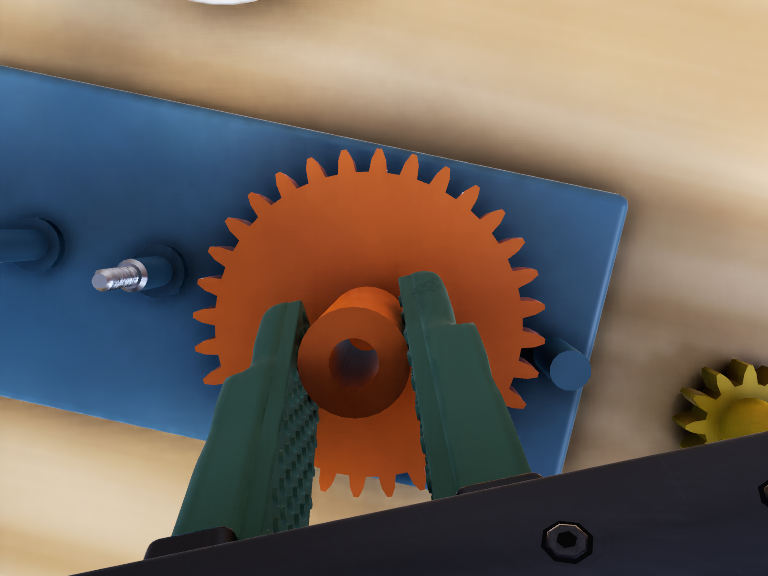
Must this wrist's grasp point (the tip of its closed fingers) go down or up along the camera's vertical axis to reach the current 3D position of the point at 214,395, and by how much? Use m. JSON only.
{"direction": "down", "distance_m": 0.028}

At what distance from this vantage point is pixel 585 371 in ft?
0.567

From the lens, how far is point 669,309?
0.205m

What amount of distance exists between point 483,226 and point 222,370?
3.38 inches

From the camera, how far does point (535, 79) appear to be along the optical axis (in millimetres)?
199

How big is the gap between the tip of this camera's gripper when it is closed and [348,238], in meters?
0.027

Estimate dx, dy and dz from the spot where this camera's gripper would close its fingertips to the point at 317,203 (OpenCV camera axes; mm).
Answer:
(-12, -32, 14)

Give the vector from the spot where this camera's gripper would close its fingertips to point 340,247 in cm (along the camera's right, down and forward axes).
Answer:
(-0.6, -2.0, 1.5)

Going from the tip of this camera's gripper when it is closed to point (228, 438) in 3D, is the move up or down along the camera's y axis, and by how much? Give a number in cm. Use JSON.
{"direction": "down", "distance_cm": 1.8}

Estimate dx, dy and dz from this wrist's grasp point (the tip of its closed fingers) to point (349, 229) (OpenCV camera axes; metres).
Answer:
(-0.003, -0.025, 0.015)

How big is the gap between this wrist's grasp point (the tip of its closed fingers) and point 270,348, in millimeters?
30

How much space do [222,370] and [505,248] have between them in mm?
89

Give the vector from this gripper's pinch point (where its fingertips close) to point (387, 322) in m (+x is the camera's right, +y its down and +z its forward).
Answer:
(0.007, -0.001, -0.028)

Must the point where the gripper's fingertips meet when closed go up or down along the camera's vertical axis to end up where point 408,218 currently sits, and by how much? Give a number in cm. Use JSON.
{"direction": "up", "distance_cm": 2.8}

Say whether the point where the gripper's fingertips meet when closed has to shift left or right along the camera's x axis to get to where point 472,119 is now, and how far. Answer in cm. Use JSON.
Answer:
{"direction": "right", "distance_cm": 3.7}

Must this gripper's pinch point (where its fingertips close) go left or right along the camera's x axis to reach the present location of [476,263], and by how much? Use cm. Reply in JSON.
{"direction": "right", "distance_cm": 3.3}

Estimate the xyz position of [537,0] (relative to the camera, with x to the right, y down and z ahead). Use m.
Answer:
(0.051, -0.096, 0.197)

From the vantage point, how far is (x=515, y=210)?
19.2 cm

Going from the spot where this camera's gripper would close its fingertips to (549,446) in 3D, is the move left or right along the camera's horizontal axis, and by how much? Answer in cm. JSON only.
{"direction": "right", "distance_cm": 6.2}

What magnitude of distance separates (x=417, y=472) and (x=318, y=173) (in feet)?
0.299
